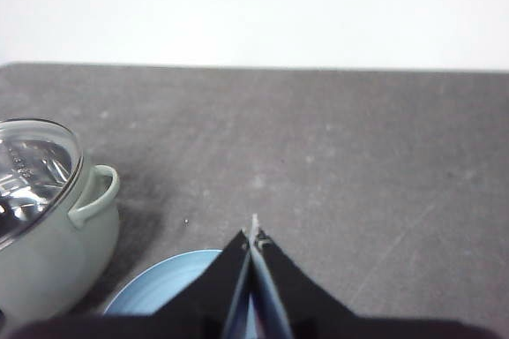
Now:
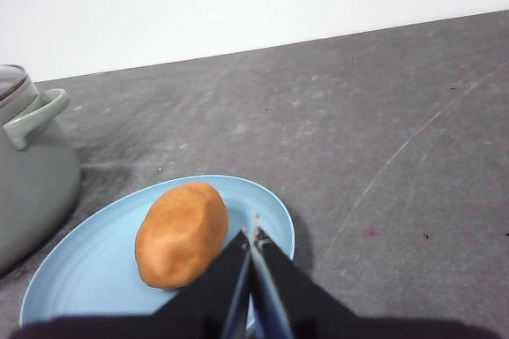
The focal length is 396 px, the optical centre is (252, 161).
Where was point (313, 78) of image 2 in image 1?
[327, 127]
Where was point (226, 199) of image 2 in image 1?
hidden
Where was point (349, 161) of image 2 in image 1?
[351, 247]
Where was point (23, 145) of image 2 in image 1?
[82, 225]
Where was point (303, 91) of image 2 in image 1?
[317, 144]
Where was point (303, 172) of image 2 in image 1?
[311, 252]
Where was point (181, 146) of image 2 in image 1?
[204, 192]
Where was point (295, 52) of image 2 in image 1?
[314, 84]
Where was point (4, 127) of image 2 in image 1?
[69, 213]
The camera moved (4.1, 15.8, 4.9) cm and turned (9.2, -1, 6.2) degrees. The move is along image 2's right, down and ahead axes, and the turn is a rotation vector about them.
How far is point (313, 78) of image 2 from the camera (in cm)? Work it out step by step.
In image 1: (327, 127)
Lens distortion: small
Without the rotation = (327, 127) rotated by (-9.2, 1, -6.2) degrees = (333, 182)
Disparity in y = 182 − 78 = 104 px
Pixels from centre = 182 − 161 = 21 px
Depth = (focal length × move down − pixels from centre × move ahead) / disparity = (396 × 15.8 − 21 × 4.9) / 104 = (6256.8 − 102.9) / 104 = 6153.9 / 104 = 59.2 cm
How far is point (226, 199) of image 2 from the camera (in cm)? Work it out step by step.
In image 1: hidden, so can't triangulate
Estimated depth ≈ 36.0 cm
